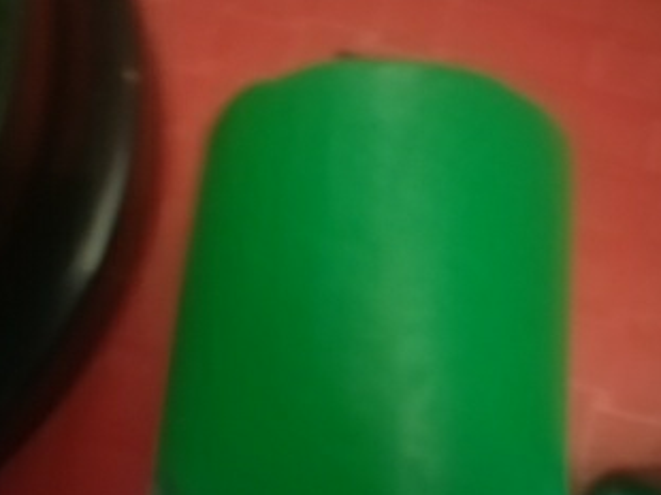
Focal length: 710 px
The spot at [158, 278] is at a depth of 3 inches.
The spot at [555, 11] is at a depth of 3 inches.
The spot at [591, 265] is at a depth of 3 inches.
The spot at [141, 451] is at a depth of 3 inches.
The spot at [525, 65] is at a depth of 3 inches.
